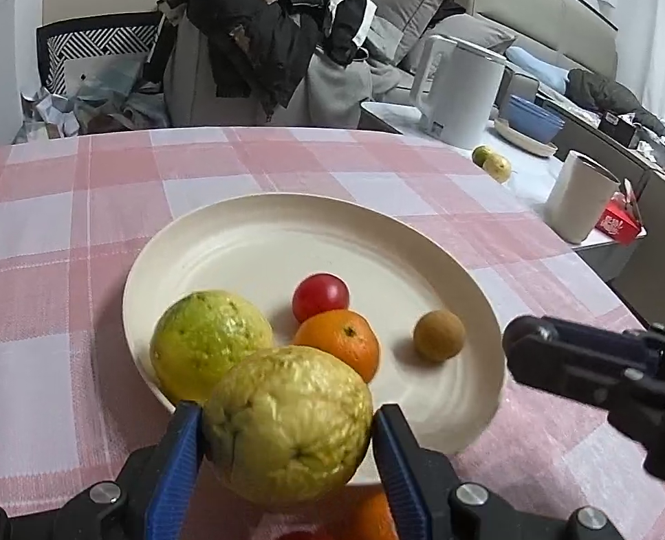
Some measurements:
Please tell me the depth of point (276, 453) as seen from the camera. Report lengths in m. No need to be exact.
0.10 meters
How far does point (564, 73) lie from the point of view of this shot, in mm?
2343 millimeters
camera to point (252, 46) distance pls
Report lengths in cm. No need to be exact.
115 centimeters
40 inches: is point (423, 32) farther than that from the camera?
yes
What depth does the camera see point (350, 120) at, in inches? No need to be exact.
59 inches
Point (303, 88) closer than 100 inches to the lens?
yes
